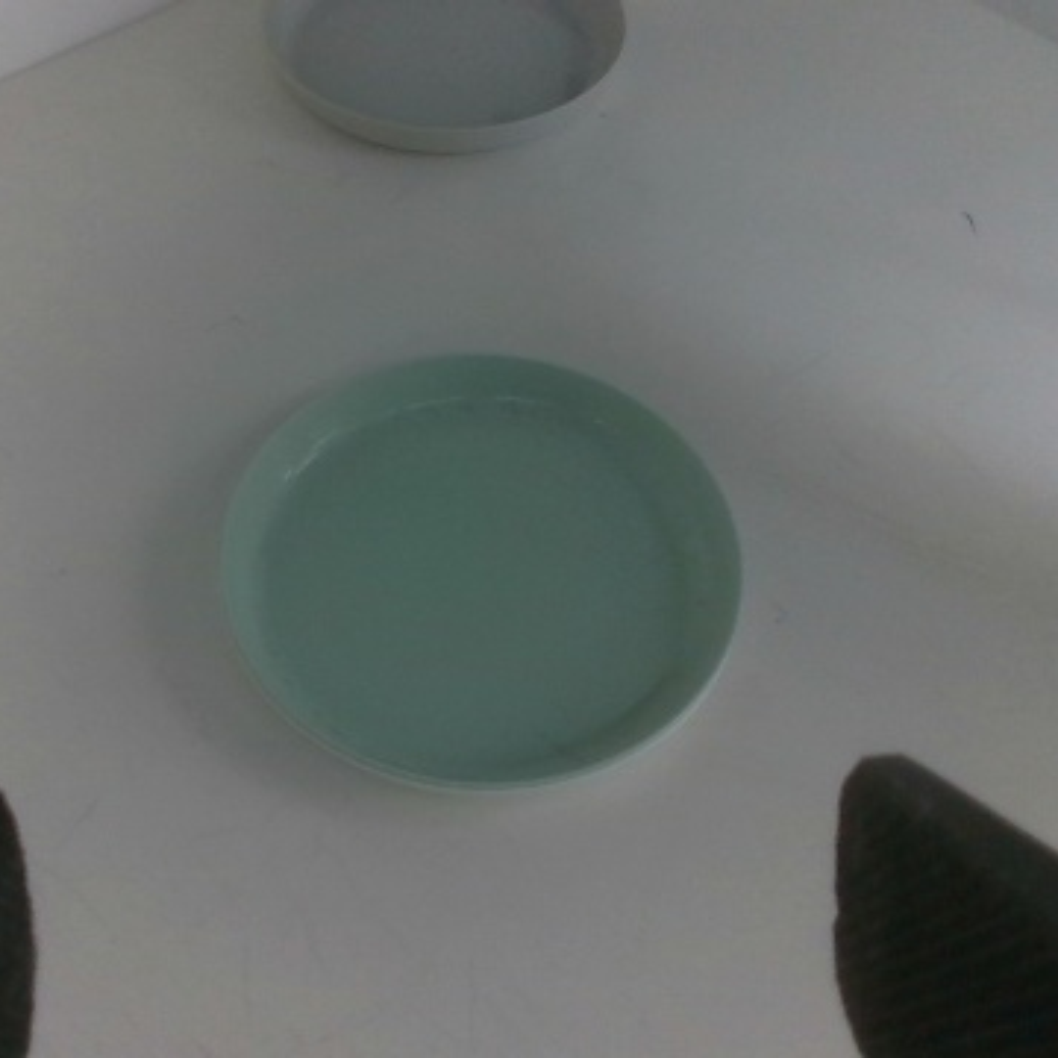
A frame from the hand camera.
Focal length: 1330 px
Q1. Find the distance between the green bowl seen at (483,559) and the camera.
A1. 487 millimeters

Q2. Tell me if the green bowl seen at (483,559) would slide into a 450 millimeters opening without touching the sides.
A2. yes

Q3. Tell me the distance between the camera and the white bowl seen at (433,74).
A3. 714 millimeters

